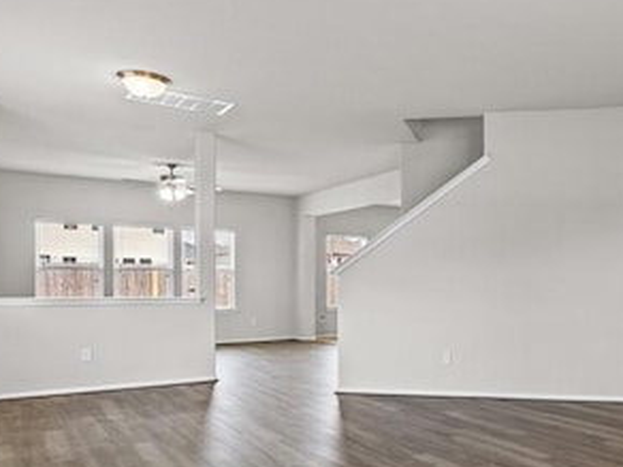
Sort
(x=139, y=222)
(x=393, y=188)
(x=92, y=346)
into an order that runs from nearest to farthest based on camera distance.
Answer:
1. (x=92, y=346)
2. (x=393, y=188)
3. (x=139, y=222)

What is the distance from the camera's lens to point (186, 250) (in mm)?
11295

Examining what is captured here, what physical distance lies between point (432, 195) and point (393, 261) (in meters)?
0.82

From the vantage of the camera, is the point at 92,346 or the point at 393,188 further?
the point at 393,188

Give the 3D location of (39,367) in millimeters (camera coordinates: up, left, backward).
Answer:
(-1322, 2486, -6316)

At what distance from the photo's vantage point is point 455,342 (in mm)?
5669

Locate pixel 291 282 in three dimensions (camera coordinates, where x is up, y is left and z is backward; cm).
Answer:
(-96, 30, -1169)

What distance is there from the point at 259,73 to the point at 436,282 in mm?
2393

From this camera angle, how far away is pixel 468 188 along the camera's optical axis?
570cm

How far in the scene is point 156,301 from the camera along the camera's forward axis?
22.4 ft

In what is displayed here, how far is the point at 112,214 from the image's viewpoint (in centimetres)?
1085

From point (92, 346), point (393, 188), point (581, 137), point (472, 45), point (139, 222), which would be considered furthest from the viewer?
point (139, 222)

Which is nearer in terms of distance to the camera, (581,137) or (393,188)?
(581,137)

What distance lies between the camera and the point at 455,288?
18.7ft

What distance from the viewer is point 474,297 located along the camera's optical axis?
560 centimetres

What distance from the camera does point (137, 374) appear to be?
669cm

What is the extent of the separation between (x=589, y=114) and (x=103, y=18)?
3.90 meters

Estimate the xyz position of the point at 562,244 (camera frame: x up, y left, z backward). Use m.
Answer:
(-0.08, -2.32, -5.30)

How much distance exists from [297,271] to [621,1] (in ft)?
28.6

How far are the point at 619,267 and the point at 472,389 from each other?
179 centimetres

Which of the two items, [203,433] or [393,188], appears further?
[393,188]

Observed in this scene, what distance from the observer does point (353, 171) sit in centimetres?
893

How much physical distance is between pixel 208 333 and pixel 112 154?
3.05 meters
